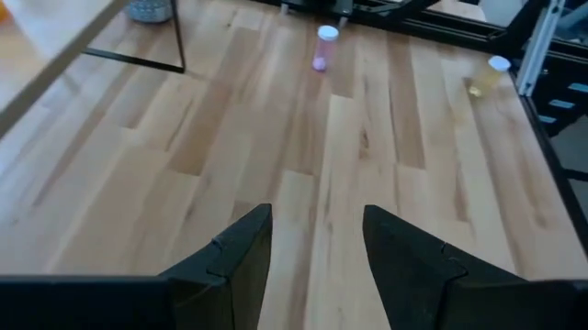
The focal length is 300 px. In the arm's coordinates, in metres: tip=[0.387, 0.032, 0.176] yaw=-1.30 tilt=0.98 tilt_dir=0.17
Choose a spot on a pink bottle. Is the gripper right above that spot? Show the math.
Pink bottle: pixel (327, 31)
Spot straight below the gripper: (279, 313)
Error right in the image ≈ 0.050 m
Error up in the image ≈ 0.341 m
Image right, in the arm's axes = (cos(yaw), sin(yaw)) = (cos(-1.30), sin(-1.30)) = (0.267, -0.964)
Image up, in the arm's axes = (-sin(yaw), cos(yaw)) = (0.964, 0.267)
Move = error right × image right + error up × image up = 0.050 × (0.267, -0.964) + 0.341 × (0.964, 0.267) = (0.342, 0.043) m
Goal = tip + move = (0.387, 0.032) + (0.342, 0.043) = (0.729, 0.075) m
Distance to move = √(0.342² + 0.043²) = 0.345 m
Lined up (within 0.02 m)? 0.345 ≥ 0.02, so no
